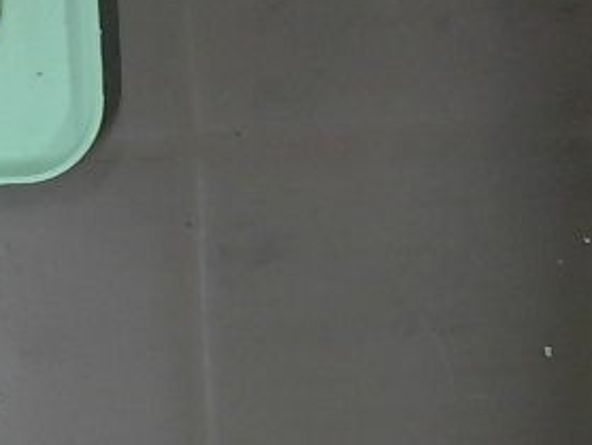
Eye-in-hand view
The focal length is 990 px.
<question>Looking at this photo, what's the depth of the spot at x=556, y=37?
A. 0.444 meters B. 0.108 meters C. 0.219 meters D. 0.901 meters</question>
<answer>A. 0.444 meters</answer>
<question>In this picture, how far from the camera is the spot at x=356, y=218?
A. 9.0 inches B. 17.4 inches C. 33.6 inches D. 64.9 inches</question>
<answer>B. 17.4 inches</answer>
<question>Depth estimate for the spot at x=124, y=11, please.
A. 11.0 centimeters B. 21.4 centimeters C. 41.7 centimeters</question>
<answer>C. 41.7 centimeters</answer>
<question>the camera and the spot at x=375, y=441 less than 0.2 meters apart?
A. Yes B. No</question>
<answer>B. No</answer>
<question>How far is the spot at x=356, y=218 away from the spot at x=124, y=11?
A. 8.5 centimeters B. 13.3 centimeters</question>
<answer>B. 13.3 centimeters</answer>
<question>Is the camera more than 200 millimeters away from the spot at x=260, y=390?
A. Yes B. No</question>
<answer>A. Yes</answer>
